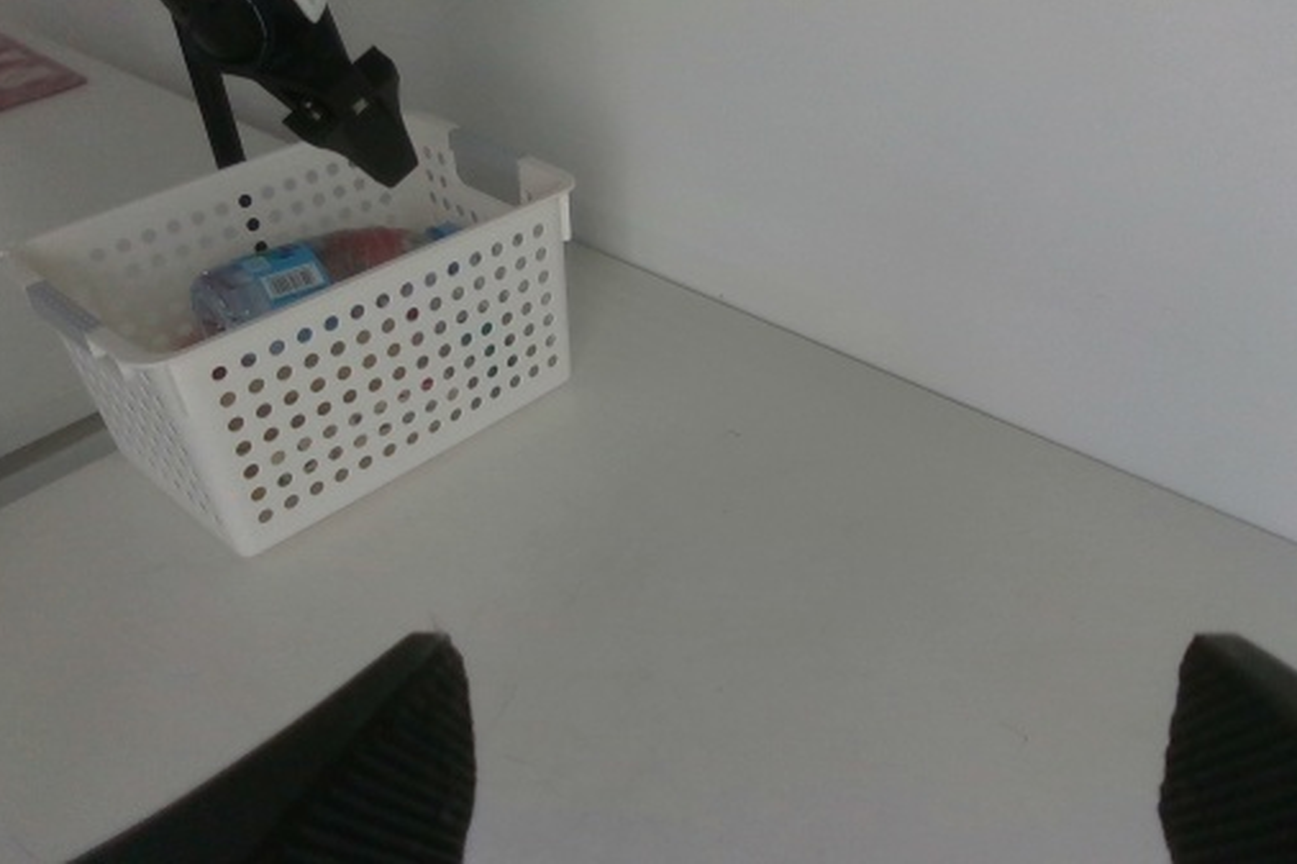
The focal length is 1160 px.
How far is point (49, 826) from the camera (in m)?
0.50
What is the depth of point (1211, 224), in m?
0.58
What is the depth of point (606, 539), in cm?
64.9
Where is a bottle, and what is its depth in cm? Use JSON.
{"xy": [270, 278], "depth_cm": 67.5}
